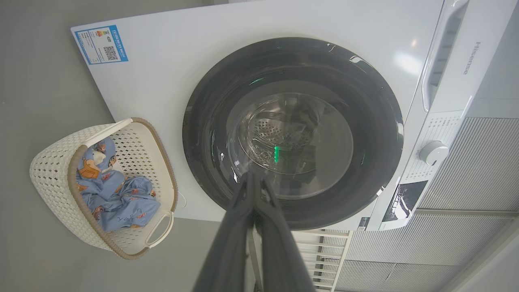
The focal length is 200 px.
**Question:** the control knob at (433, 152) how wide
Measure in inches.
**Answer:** 2.0 in

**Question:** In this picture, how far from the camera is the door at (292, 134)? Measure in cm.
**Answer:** 48.1 cm

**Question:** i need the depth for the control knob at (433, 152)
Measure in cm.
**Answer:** 39.5 cm

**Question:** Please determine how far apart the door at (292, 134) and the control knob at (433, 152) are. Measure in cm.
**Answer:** 29.1 cm

